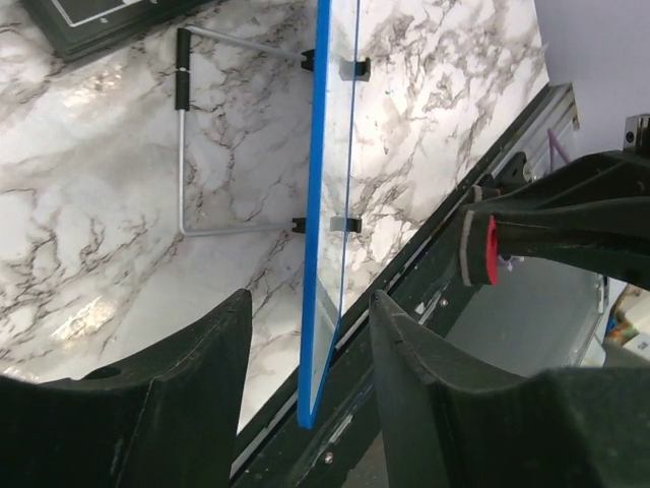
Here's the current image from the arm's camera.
Input: Guess how far the surface at (390, 20) is from the lens.
Output: In camera coordinates, the surface at (390, 20) has a depth of 418 mm.
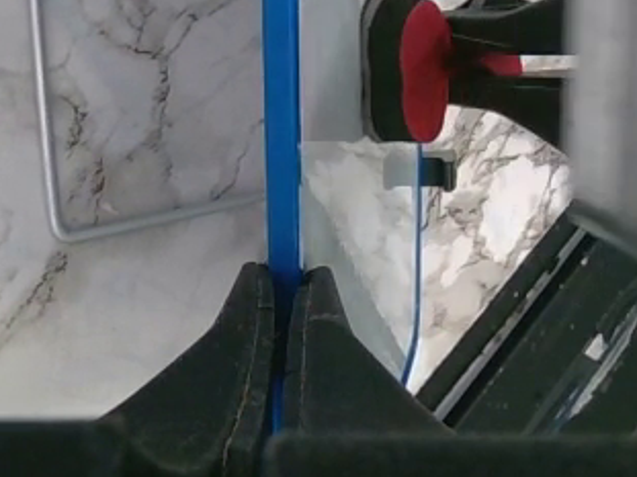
Input: Guess how far the surface at (334, 72) is from the lens.
Output: In camera coordinates, the surface at (334, 72) has a depth of 165 mm.
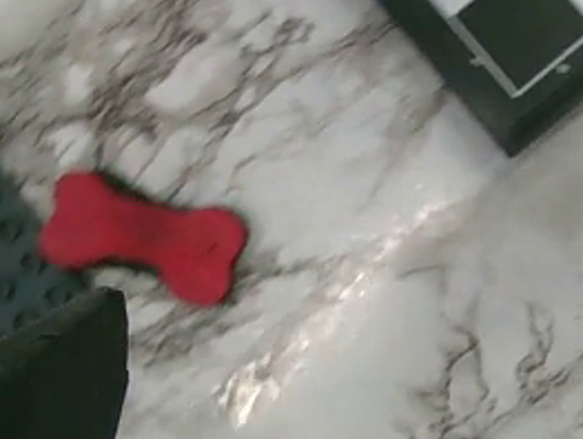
Input: Guess how far the surface at (508, 127) is from the lens.
Output: In camera coordinates, the surface at (508, 127) has a depth of 290 mm.
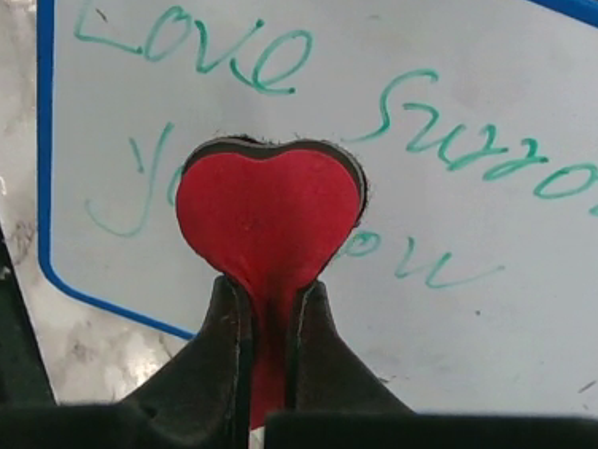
Input: Guess how far the surface at (409, 177) is from the lens.
Output: In camera coordinates, the surface at (409, 177) has a depth of 212 mm.
